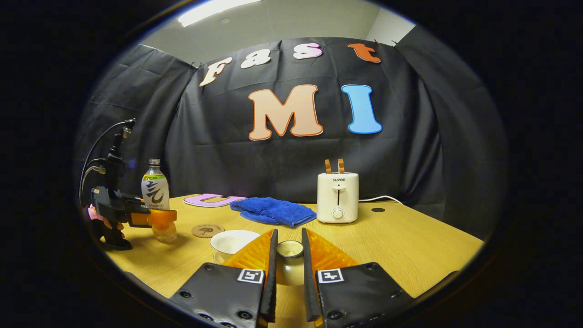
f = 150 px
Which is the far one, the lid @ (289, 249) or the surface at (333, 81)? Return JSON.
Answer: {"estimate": "surface at (333, 81)"}
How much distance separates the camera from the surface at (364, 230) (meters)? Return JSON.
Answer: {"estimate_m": 0.353}
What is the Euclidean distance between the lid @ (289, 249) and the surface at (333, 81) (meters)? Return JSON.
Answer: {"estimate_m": 0.895}
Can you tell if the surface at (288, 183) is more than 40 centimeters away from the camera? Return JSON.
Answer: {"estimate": true}
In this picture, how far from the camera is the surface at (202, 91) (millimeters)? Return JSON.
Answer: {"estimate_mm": 846}
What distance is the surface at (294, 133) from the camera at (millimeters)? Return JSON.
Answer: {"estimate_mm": 740}
